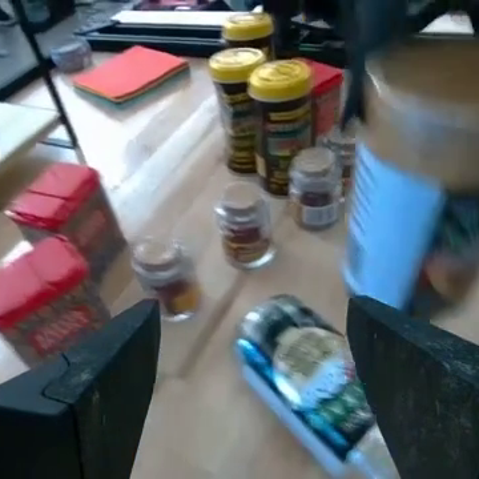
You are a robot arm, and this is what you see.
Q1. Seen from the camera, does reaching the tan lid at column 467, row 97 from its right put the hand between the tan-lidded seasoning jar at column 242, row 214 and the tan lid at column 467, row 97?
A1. no

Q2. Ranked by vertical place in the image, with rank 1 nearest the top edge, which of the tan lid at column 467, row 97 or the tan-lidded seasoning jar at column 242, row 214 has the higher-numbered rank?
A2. the tan-lidded seasoning jar

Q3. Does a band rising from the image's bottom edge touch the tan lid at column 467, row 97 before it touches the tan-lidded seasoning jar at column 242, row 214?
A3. no

